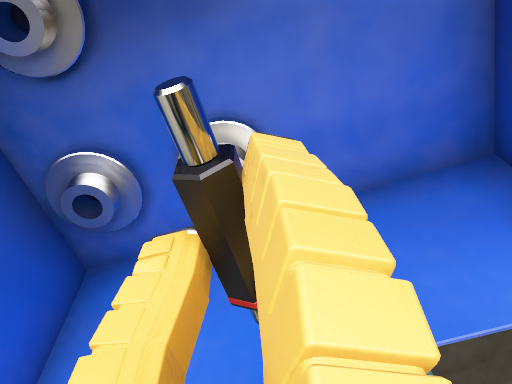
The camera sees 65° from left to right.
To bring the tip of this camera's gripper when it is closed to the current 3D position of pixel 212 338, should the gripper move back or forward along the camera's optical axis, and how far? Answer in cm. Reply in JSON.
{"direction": "forward", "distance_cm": 13.3}

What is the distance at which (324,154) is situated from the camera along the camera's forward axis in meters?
0.343

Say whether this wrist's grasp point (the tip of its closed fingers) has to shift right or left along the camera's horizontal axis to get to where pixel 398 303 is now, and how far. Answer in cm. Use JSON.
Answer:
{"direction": "right", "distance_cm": 2.0}

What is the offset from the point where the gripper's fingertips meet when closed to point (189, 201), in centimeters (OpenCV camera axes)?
(-1.9, -1.1, -1.6)

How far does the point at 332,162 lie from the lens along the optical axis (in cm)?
34.7

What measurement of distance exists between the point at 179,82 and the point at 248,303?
81 millimetres

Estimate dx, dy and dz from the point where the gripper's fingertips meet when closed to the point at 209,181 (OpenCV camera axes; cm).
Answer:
(-1.2, -1.7, -2.3)

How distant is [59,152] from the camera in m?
0.328

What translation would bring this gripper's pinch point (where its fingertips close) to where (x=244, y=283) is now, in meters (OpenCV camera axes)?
(-0.002, 0.017, -0.002)

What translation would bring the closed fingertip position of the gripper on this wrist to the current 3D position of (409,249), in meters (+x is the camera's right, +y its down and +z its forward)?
(0.112, 0.027, 0.146)

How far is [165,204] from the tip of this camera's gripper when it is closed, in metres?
0.233

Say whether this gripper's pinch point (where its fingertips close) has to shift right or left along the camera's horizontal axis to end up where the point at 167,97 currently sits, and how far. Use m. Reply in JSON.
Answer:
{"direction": "left", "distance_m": 0.022}

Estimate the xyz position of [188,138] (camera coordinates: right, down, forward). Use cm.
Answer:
(-1.9, -1.5, 11.5)

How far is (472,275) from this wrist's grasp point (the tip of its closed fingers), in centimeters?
18.2

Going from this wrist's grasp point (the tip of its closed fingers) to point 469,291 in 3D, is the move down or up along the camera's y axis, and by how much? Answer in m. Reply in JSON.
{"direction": "down", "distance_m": 0.046}

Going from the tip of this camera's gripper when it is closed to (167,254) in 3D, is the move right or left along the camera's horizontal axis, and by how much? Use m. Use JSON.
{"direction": "left", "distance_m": 0.027}

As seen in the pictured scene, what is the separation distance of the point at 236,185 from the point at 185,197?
1.6 centimetres

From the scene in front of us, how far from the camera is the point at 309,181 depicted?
79 mm

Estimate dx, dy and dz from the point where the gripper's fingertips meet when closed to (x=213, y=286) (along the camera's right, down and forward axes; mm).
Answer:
(-32, 61, 176)
